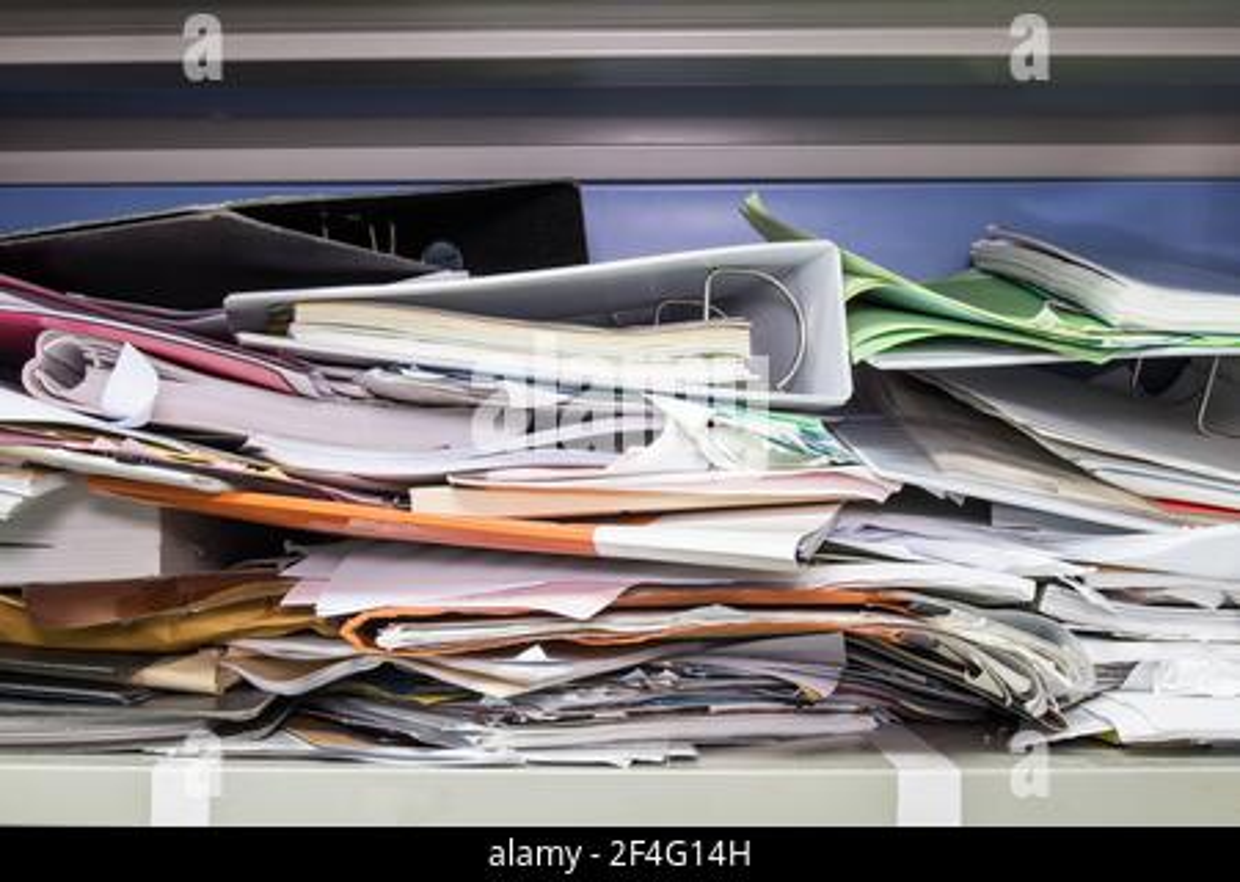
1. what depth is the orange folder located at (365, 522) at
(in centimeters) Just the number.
81.6
